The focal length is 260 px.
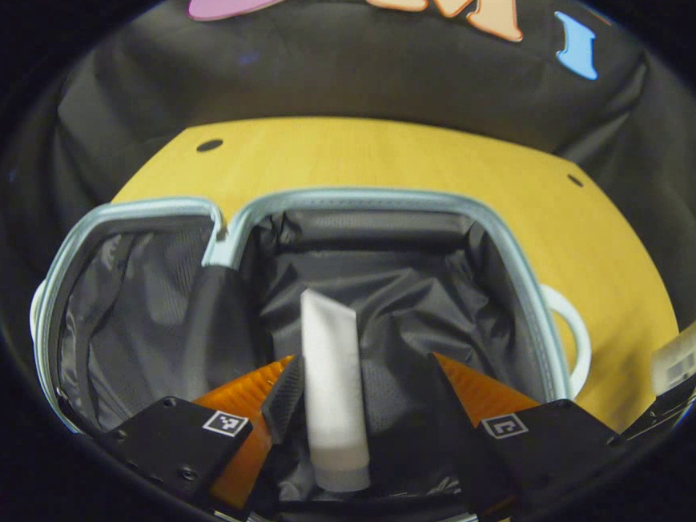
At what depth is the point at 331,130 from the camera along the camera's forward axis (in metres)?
0.44

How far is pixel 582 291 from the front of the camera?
237 millimetres

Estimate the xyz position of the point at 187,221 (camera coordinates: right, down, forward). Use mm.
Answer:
(-154, -42, 207)

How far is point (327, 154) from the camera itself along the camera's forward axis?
15.07 inches

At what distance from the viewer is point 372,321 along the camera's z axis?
201 millimetres

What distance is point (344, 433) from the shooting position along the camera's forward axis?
0.367 ft

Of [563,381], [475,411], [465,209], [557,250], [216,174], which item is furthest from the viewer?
[216,174]

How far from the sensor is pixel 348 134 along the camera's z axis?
0.43 m

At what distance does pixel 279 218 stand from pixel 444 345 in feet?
0.58

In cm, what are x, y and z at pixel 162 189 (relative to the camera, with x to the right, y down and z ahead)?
(-31.0, -13.1, 32.6)

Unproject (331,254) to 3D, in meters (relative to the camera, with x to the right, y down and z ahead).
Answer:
(-0.015, -0.006, 0.230)

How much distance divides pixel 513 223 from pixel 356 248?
24.7cm

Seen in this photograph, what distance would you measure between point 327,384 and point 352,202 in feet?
0.50

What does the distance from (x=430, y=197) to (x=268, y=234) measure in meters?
0.14

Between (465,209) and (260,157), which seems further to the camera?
(260,157)

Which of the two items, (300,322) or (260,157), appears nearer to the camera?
(300,322)

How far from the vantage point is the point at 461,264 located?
9.09 inches

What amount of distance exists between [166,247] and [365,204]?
18.9cm

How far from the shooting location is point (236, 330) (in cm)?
15.0

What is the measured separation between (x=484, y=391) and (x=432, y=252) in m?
0.17

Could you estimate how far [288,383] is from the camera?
112mm

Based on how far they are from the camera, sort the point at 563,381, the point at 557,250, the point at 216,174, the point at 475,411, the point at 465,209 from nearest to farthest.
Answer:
the point at 475,411, the point at 563,381, the point at 465,209, the point at 557,250, the point at 216,174

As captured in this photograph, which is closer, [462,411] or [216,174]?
[462,411]
